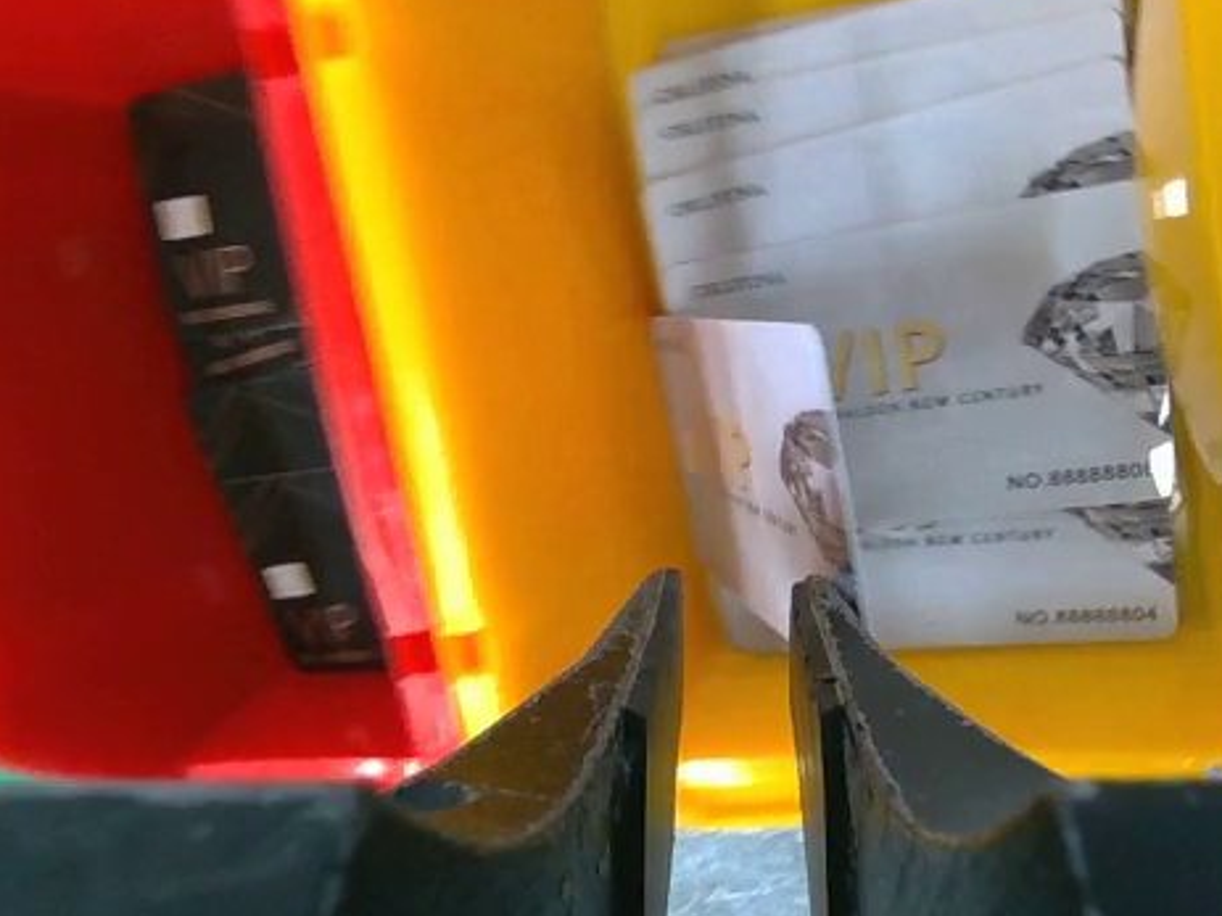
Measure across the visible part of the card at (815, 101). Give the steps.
True size ≈ 8.6 cm
Edges: (637, 147), (1120, 23)
Size in pixels = √((1120 - 637)² + (147 - 23)²) = 499 px
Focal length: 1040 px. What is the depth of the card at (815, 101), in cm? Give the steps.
Distance from the camera = focal length × true size / size in pixels = 1040 × 8.6 / 499 = 17.9 cm
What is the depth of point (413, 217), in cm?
14.5
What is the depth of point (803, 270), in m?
0.189
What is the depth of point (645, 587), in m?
0.140
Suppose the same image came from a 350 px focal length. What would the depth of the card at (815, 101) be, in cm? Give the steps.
Distance from the camera = focal length × true size / size in pixels = 350 × 8.6 / 499 = 6.0 cm
